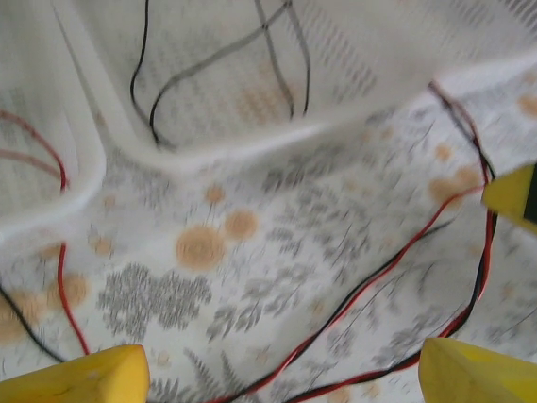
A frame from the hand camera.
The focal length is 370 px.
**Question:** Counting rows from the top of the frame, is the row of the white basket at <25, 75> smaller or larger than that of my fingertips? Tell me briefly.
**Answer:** The row number is smaller for the white basket at <25, 75>.

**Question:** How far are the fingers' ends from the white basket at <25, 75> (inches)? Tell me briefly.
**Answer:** From the fingertips, the distance to the white basket at <25, 75> comes to 15.5 in.

